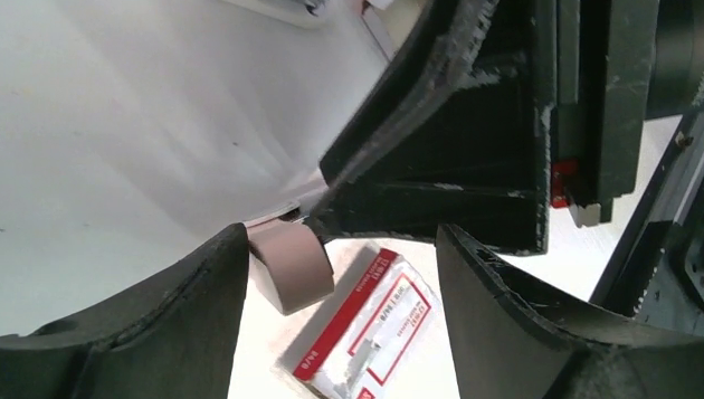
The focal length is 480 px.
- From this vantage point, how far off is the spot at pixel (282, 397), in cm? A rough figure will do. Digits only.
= 20
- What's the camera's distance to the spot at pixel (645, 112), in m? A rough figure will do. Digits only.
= 0.13
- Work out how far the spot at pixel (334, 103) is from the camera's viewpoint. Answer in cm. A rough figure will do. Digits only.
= 23
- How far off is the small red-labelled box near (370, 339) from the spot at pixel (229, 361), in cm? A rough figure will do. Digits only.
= 9
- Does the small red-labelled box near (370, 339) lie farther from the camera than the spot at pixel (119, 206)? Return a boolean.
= True
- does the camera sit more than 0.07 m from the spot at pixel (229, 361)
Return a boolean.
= True
